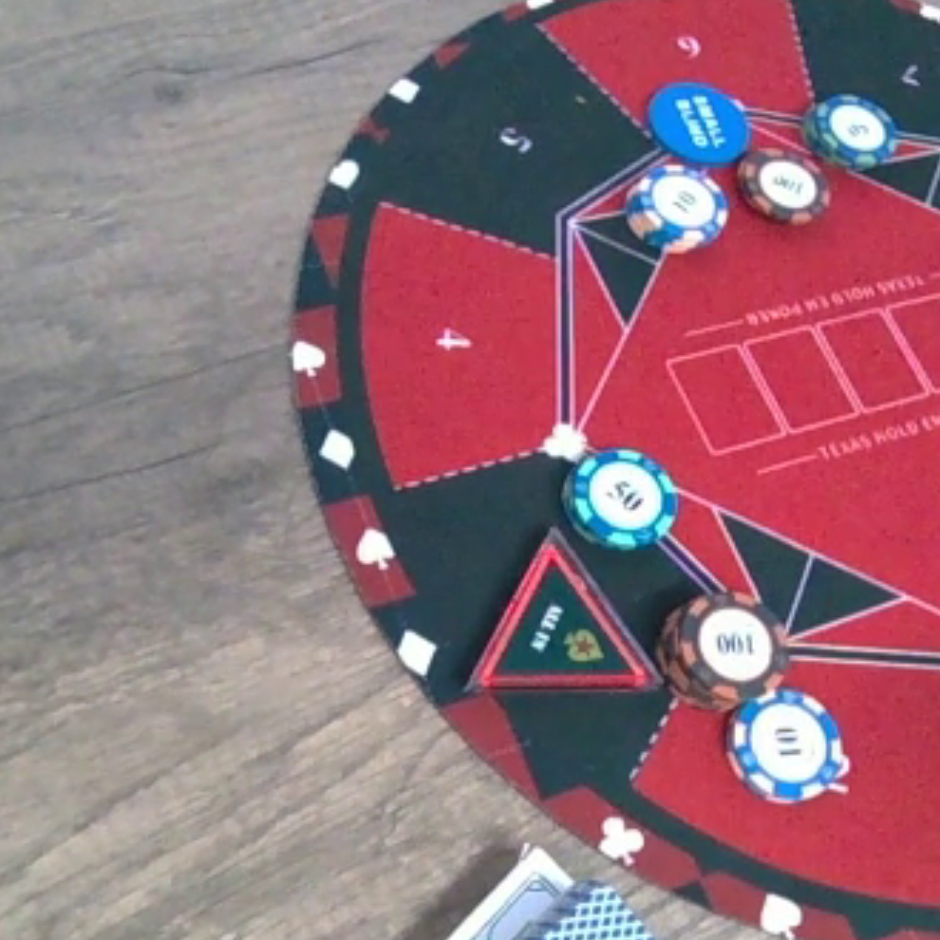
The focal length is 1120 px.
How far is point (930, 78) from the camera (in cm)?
56.4
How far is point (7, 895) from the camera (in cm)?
33.8
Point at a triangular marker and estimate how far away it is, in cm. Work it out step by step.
Position in the image: (556, 642)
Opposite edges: (561, 539), (564, 687)
Size in pixels = sqrt((564 - 561)**2 + (687 - 539)**2) = 148 px
Real size ~ 5.6 cm
Depth = focal length * real size / size in pixels = 1120 * 5.6 / 148 = 42.4 cm
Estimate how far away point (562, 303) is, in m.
0.464
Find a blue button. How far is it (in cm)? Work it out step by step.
Position in the image: (696, 121)
Opposite edges: (650, 123), (747, 123)
Size in pixels = 747 - 650 = 97 px
Real size ~ 4.7 cm
Depth = focal length * real size / size in pixels = 1120 * 4.7 / 97 = 54.3 cm
